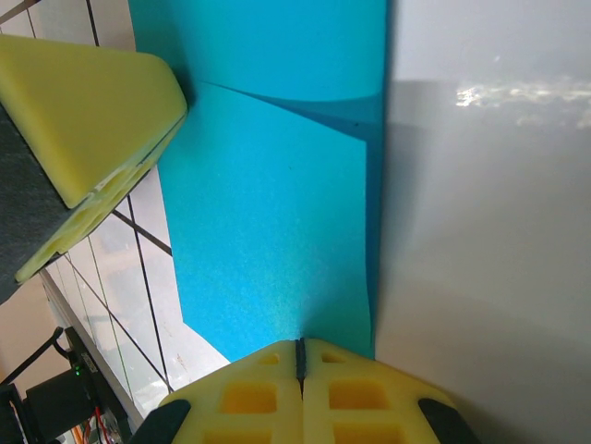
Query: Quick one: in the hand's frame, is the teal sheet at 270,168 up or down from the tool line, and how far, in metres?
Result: up 0.047 metres
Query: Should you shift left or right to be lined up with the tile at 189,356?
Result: left
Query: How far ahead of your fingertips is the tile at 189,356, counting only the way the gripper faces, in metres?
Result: approx. 0.055 metres
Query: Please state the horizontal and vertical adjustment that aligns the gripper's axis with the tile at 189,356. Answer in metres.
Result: left 0.051 metres; down 0.056 metres
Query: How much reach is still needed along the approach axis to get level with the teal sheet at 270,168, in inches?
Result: approx. 0.4 inches
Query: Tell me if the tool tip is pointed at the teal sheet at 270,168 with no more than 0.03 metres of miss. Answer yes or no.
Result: no
